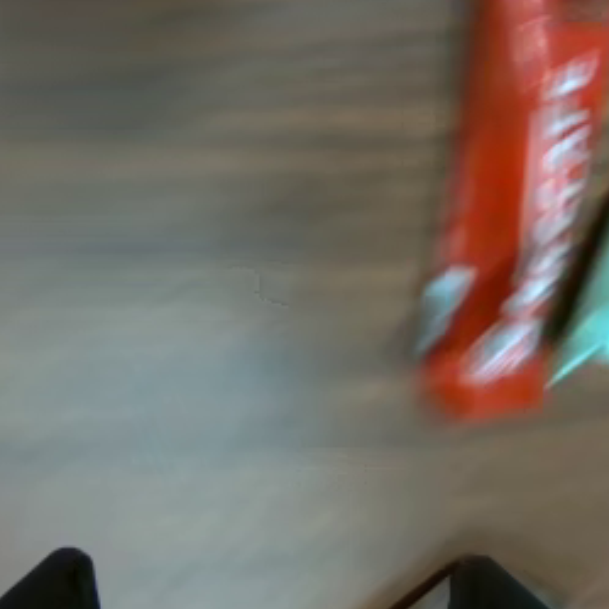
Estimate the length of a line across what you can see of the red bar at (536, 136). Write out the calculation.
Actual size: about 2.7 cm
Opposite edges: (459, 121), (596, 148)
Size in pixels = sqrt((596 - 459)^2 + (148 - 121)^2) = 140 px
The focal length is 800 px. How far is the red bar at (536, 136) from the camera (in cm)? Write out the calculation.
Distance from the camera = focal length * actual size / size in pixels = 800 * 2.7 / 140 = 15.4 cm
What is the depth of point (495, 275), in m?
0.16
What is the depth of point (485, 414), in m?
0.19
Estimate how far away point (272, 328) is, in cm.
17.1
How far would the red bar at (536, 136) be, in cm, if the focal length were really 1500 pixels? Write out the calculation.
Distance from the camera = focal length * actual size / size in pixels = 1500 * 2.7 / 140 = 28.9 cm
